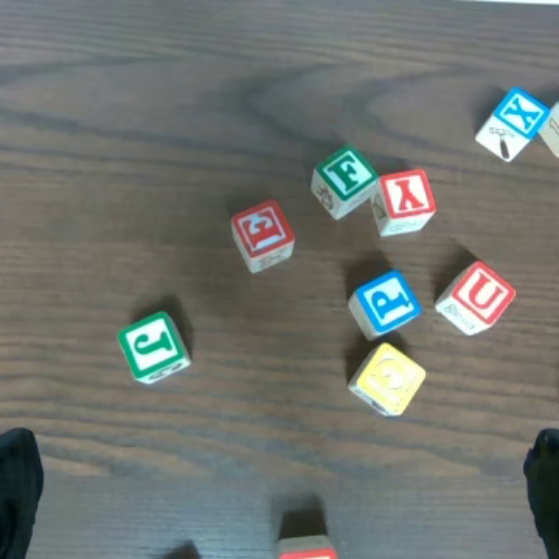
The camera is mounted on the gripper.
If the wrist camera were aimed at the yellow cube at (388, 379), which way should it pan to aim at the green-edged cube at (157, 356), right or left?
Answer:
Left.
To make the yellow cube at (388, 379) bump the green-edged cube at (157, 356) by a sideways shove, should the shove go rightward or leftward, as the camera sees it?
Answer:
Leftward.
